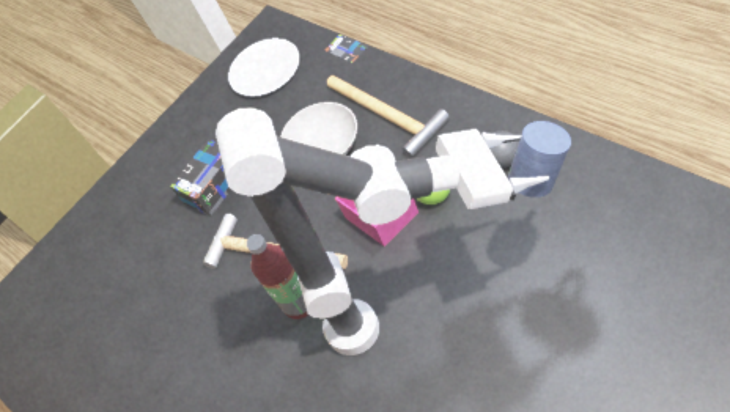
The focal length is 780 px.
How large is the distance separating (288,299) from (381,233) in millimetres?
206

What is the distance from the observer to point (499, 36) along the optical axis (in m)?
2.74

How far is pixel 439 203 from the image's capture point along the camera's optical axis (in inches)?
56.59

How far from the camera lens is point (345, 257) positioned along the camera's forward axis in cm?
140.4

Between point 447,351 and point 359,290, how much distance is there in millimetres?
202

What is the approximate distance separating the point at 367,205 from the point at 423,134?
0.54m

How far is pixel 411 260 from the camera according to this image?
1386 millimetres

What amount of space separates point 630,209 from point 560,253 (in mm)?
139

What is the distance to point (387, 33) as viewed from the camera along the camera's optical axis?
9.517ft

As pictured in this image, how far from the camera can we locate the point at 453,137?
109.1 cm

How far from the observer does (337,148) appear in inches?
61.95

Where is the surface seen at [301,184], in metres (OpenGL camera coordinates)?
(-0.079, 0.026, -0.963)

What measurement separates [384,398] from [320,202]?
0.43 m

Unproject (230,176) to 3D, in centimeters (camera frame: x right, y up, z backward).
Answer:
(-15.7, 3.4, -90.4)

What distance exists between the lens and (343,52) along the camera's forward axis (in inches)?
68.02

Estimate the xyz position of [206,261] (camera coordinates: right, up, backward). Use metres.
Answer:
(-0.302, -0.107, -1.474)

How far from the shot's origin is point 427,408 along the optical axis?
122.6cm
